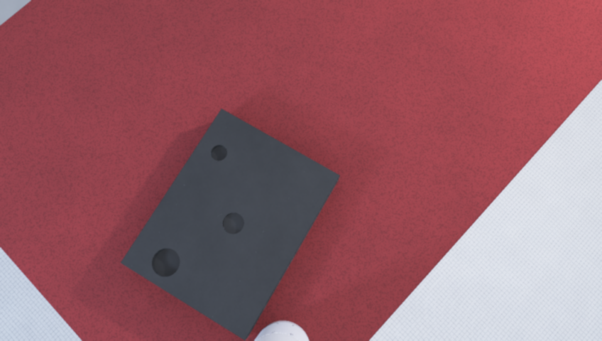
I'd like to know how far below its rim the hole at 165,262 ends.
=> approx. 0.8 cm
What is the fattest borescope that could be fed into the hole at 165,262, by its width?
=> approx. 2.5 cm
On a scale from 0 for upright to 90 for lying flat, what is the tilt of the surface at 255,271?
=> approx. 90 deg
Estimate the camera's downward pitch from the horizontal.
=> approx. 77 deg
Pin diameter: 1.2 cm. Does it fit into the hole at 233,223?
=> yes
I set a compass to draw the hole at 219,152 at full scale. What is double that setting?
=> approx. 1.6 cm
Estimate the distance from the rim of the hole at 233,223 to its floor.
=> approx. 0.4 cm
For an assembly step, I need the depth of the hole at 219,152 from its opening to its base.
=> approx. 0.5 cm
